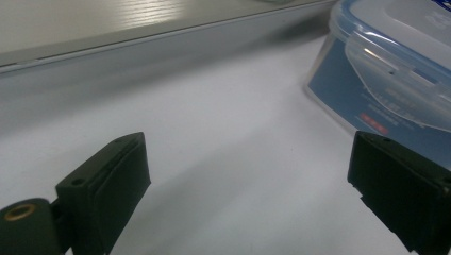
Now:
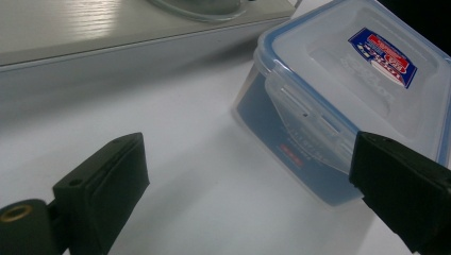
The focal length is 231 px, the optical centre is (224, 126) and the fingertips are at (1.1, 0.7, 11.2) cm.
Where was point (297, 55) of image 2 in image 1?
[377, 17]
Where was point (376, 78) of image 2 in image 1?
out of view
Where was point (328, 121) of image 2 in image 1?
[421, 74]
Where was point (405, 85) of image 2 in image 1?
out of view
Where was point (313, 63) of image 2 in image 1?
[396, 22]
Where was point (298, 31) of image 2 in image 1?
out of view
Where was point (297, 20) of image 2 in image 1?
out of view
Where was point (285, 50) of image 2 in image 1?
[364, 13]
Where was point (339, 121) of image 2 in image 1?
[436, 71]
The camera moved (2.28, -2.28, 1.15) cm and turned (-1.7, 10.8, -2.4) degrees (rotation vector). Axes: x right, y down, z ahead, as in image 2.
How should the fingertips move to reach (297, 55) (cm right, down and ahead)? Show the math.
In image 1: (377, 17)
Lens distortion: small
Without the rotation = (377, 17) rotated by (1.7, -10.8, 2.4) degrees = (326, 25)
Shift in y = 25 − 55 = -30 px
Pixels from centre = 25 − 126 = -101 px
Depth = (focal length × move down − pixels from centre × move ahead) ÷ shift = (231 × (-2.28) − (-101) × 1.15) ÷ (-30) = (-526.68 − (-116.15)) ÷ (-30) = -410.53 ÷ (-30) = 13.7 cm
Right of the camera = (x − centre x) × depth ÷ focal length = (297 − 224) × 13.7 ÷ 231 = 4.3 cm
Down from the camera = (y − centre y) × depth ÷ focal length = (55 − 126) × 13.7 ÷ 231 = -4.2 cm
From the fingertips = (right, down, depth) − fingertips = (4.3, -4.2, 13.7) − (1.1, 0.7, 11.2) = (3.2, -4.9, 2.5) cm
Would the fingertips close on that exact spot? no
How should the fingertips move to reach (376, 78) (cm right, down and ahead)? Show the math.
In image 1: out of view, so can't triangulate
Depth ≈ 14.6 cm
Right of the camera = (x − centre x) × depth ÷ focal length = (376 − 224) × 14.6 ÷ 231 = 9.6 cm
Down from the camera = (y − centre y) × depth ÷ focal length = (78 − 126) × 14.6 ÷ 231 = -3.0 cm
From the fingertips = (right, down, depth) − fingertips = (9.6, -3.0, 14.6) − (1.1, 0.7, 11.2) = (8.5, -3.7, 3.4) cm
Would the fingertips close on that exact spot? no
